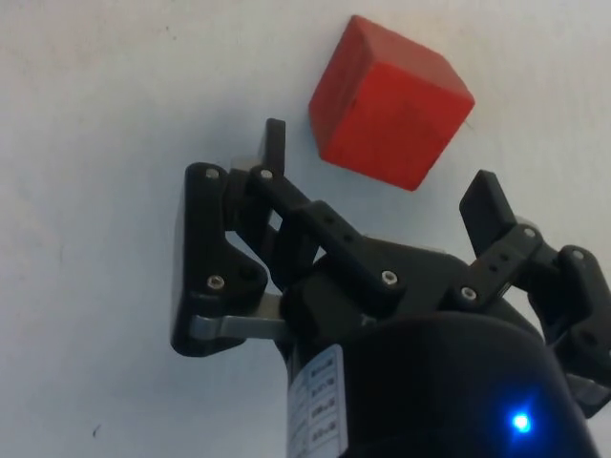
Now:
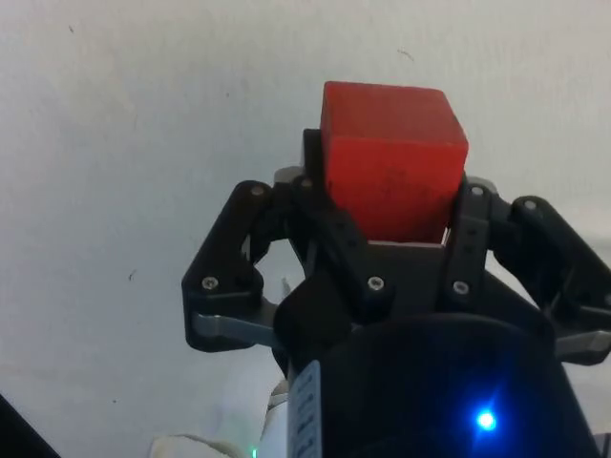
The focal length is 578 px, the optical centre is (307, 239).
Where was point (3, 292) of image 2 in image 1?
out of view
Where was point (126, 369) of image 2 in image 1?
out of view
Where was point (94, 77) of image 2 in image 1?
out of view
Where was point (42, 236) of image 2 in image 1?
out of view
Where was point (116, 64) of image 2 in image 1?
[17, 183]
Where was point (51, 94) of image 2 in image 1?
out of view
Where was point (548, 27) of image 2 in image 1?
out of view
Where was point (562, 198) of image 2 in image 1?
out of view
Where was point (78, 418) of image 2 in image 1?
out of view
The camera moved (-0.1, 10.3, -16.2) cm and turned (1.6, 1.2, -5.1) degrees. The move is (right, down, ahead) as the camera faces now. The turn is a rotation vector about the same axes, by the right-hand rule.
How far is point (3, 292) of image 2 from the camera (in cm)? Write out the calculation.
Match in image 1: out of view, so can't triangulate
Estimated depth ~ 59.5 cm
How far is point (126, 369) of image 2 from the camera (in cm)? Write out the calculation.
Match in image 1: out of view, so can't triangulate
Estimated depth ~ 68.2 cm
